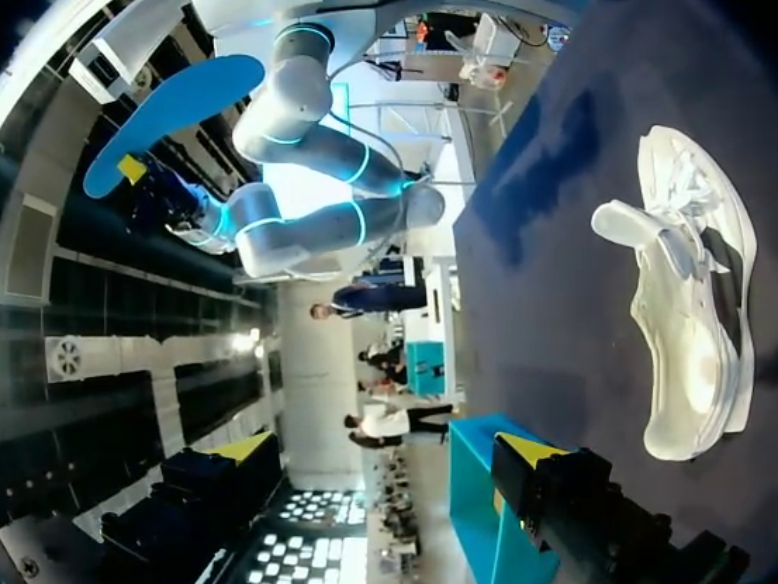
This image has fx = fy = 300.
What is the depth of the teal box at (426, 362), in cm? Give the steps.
Physical size: about 28.2 cm
Edge pixels: (426, 342), (426, 394)
Apparent size = 394 - 342 = 52 px
Depth = focal length * physical size / apparent size = 300 * 28.2 / 52 = 162.7 cm
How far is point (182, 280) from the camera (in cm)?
444.3
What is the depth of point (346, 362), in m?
7.22
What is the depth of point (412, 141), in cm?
302.9
